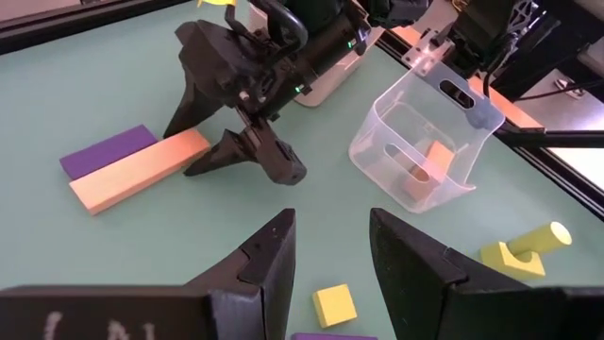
Estimate depth: the spot at pixel column 538, row 321. about 3.7 cm
Of the spot at pixel column 368, row 107 and the spot at pixel column 539, row 245, which sits deeper in the scene? the spot at pixel column 368, row 107
how far away is the spot at pixel column 351, row 110 from the camera in this shot about 42.6 cm
Estimate how far from the lens the spot at pixel column 248, row 181 is. about 31.4 cm
Please report the distance between the lens and the spot at pixel column 429, row 209. about 37.9 cm
What's the camera depth reading for the spot at pixel column 356, row 223? about 33.2 cm
